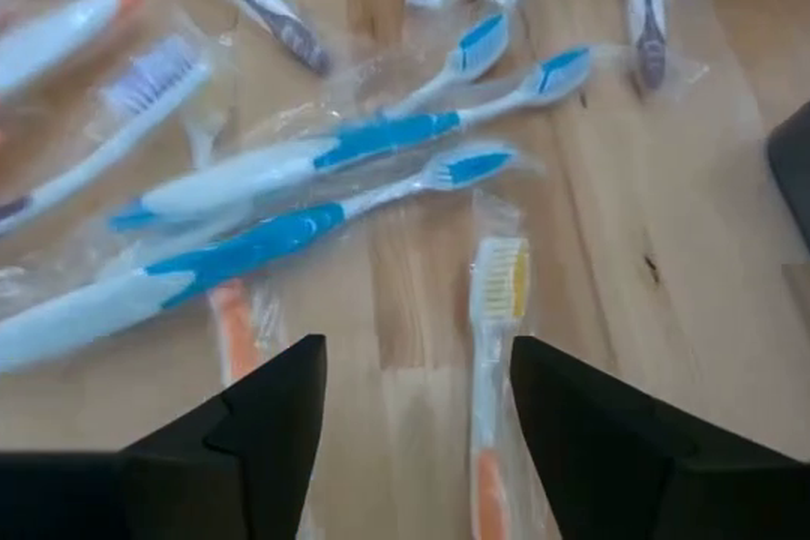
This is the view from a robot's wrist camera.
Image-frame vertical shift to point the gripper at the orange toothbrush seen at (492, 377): down
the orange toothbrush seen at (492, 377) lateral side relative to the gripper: right
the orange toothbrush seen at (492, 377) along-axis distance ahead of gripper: 3.5 centimeters
